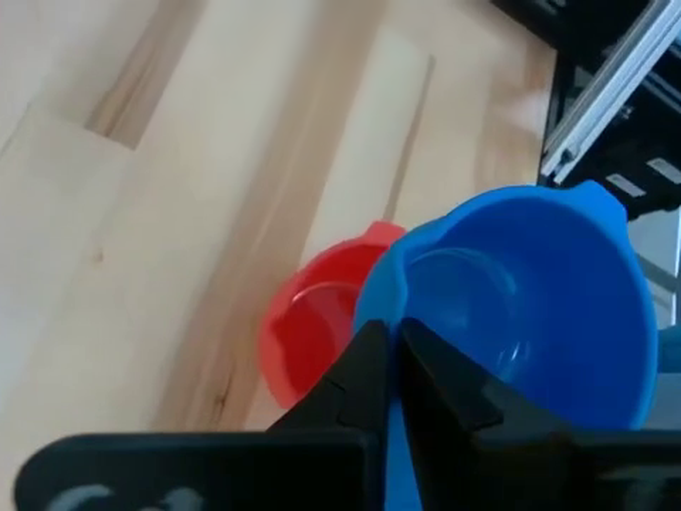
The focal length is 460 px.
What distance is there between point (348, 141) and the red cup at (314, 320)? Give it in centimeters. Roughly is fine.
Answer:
approximately 11 cm
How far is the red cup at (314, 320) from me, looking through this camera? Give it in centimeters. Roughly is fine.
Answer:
approximately 19 cm
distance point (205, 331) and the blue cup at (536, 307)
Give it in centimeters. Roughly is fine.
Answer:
approximately 14 cm
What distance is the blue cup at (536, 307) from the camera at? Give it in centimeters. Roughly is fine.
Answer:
approximately 14 cm
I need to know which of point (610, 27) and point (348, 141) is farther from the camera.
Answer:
point (610, 27)
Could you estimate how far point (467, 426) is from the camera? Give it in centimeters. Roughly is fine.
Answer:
approximately 6 cm
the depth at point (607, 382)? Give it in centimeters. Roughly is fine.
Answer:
approximately 13 cm
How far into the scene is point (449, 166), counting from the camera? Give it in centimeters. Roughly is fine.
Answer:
approximately 28 cm
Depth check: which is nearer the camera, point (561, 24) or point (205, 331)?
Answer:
point (205, 331)
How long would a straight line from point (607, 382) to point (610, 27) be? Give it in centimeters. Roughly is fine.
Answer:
approximately 30 cm
